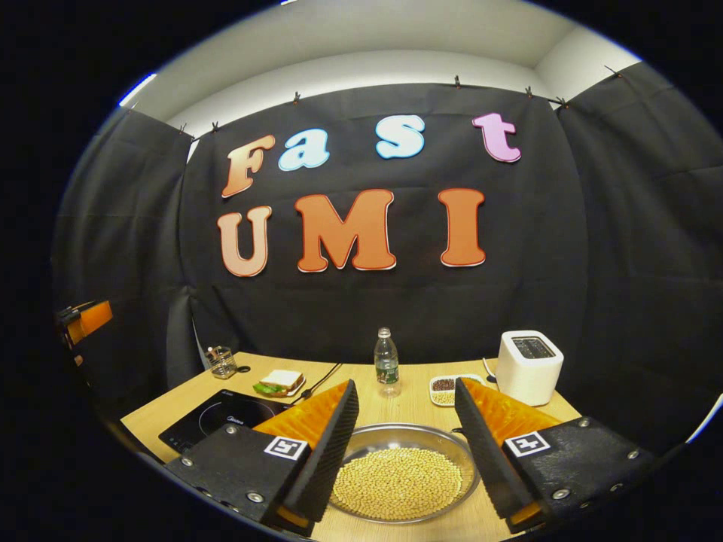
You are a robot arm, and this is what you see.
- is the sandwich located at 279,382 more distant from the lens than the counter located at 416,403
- Yes
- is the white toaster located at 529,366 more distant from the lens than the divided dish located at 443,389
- No
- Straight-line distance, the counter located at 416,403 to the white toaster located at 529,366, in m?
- 0.309 metres or so.
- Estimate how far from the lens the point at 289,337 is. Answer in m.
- The depth is 0.937 metres.
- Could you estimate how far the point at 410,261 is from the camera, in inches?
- Close to 32.4 inches.
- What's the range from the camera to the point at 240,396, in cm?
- Its depth is about 51.6 centimetres.
